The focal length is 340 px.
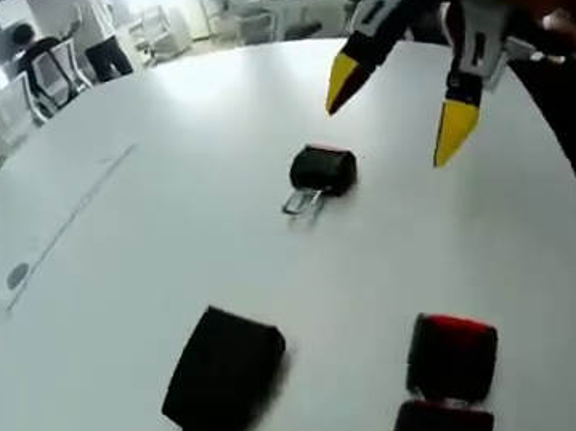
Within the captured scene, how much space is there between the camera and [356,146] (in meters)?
0.344

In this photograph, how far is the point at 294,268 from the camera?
24.1 cm

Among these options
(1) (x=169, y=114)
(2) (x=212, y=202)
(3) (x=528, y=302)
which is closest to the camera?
(3) (x=528, y=302)

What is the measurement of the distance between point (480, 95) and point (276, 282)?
0.195 m

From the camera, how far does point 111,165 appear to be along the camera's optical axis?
0.416 m

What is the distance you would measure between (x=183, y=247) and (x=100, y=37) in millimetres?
3349

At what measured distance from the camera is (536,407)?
0.139 m

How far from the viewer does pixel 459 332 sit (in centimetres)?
15.7

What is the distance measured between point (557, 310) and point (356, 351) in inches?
6.11

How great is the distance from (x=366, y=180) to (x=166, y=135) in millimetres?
287

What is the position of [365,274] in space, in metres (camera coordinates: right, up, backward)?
(0.053, -0.040, -0.228)

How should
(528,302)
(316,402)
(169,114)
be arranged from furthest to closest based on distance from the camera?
(169,114)
(528,302)
(316,402)

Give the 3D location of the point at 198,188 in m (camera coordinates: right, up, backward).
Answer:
(-0.089, 0.029, -0.332)

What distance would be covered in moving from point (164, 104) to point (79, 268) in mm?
356

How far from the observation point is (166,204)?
0.323 m

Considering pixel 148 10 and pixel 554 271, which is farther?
pixel 148 10

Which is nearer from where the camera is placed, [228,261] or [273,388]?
[273,388]

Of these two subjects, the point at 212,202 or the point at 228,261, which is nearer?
the point at 228,261

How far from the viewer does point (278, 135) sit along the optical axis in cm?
38.2

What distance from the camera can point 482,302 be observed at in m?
0.198

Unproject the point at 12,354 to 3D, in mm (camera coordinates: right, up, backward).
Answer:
(-257, -113, -218)

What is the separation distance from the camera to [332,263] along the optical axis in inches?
9.42

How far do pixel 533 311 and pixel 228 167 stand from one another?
0.998 feet
